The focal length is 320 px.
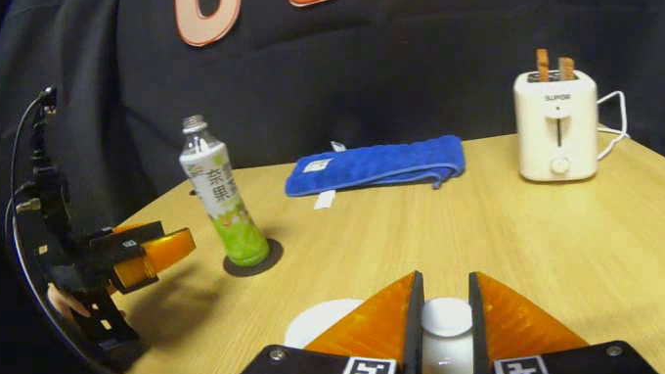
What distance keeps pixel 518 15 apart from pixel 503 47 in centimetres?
9.4

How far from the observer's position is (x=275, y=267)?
1.383ft

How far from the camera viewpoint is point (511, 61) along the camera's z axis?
552 millimetres

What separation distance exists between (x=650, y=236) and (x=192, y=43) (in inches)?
42.67

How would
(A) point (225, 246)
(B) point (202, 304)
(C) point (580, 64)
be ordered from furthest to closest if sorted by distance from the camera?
1. (C) point (580, 64)
2. (A) point (225, 246)
3. (B) point (202, 304)

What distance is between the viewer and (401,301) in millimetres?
127

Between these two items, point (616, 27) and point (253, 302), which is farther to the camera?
point (616, 27)

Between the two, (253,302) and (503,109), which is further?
(503,109)

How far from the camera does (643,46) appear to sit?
0.382 metres

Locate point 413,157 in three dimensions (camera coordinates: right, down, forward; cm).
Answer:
(16.1, -6.7, 60.9)

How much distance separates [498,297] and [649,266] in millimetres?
243

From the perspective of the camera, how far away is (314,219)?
0.538m

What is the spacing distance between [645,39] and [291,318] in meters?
0.926

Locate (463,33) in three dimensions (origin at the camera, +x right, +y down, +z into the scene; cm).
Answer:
(26.3, -37.4, 55.5)

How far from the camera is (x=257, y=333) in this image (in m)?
0.300

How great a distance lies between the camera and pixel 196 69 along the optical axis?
2.640 ft

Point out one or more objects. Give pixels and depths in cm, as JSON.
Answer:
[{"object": "white teacup lid", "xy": [447, 318], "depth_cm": 12.0}, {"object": "bottle", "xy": [222, 199], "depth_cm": 38.3}]

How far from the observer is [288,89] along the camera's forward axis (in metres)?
0.765
